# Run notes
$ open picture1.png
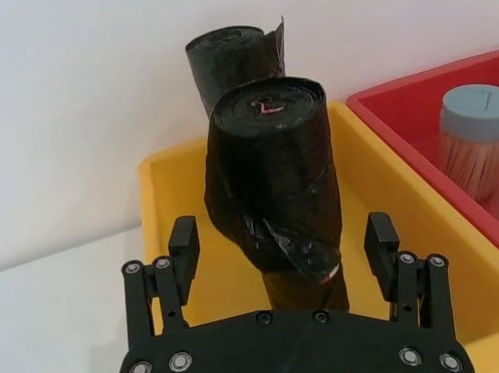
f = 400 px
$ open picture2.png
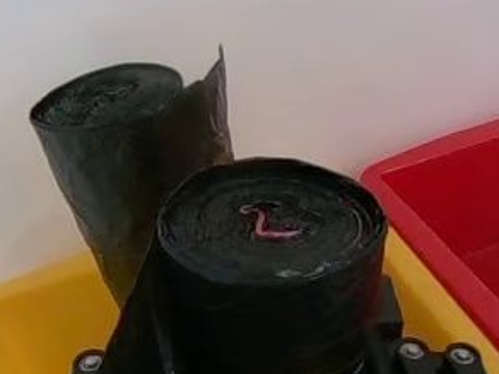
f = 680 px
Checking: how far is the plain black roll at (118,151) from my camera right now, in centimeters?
19.9 cm.
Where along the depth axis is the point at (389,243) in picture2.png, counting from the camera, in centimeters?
28.3 cm.
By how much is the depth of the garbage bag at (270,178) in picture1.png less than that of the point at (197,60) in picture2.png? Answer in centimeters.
12.2 cm.
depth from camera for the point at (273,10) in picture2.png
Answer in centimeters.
28.8 cm.
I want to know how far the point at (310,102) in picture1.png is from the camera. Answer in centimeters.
15.8 cm.
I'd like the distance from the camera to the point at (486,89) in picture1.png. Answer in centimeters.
29.4 cm.
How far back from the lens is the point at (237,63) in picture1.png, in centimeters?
23.0 cm.
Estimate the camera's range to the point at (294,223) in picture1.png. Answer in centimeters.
17.3 cm.
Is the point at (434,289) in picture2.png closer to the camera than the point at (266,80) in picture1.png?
Nope.
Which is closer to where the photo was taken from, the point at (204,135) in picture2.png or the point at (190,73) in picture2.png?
The point at (204,135) in picture2.png.
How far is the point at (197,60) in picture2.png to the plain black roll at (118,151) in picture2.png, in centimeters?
9.4 cm.
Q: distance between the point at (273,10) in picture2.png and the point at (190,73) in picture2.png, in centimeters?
4.4 cm.
